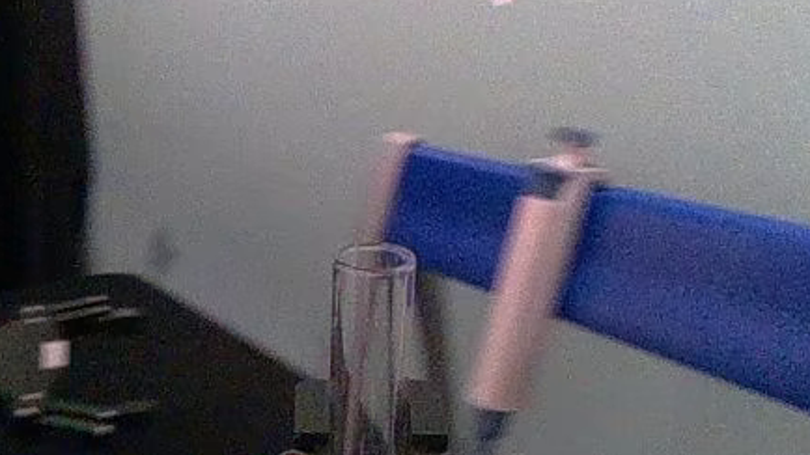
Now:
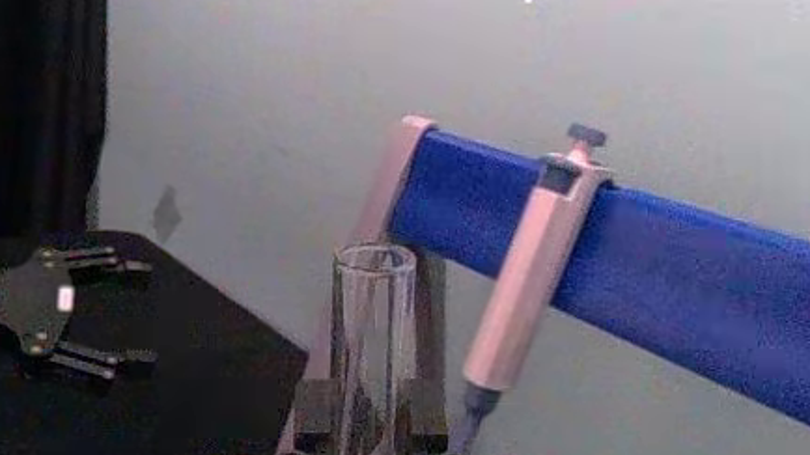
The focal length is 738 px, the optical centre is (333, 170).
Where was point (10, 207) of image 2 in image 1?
[0, 259]
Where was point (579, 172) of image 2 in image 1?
[568, 176]
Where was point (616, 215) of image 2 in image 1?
[610, 216]
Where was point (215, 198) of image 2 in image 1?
[206, 233]
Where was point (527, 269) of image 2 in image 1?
[523, 278]
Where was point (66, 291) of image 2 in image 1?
[57, 347]
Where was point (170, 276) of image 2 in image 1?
[167, 319]
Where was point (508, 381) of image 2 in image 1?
[516, 401]
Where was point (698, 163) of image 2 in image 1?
[691, 156]
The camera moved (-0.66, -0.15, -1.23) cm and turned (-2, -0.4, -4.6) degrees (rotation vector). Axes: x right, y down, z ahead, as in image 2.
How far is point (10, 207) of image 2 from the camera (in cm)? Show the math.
In image 1: (0, 259)
Lens distortion: small
Corrected for the turn = (0, 259) rotated by (2, 0.4, 4.6) degrees = (2, 206)
Disparity in x = 2 - 10 = -8 px, too small to triangulate
Depth by eye ≈ 105.2 cm
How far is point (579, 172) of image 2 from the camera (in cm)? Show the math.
In image 1: (568, 176)
Lens distortion: small
Corrected for the turn = (568, 176) rotated by (2, 0.4, 4.6) degrees = (573, 169)
Disparity in x = 573 - 579 = -6 px, too small to triangulate
Depth by eye ≈ 34.4 cm
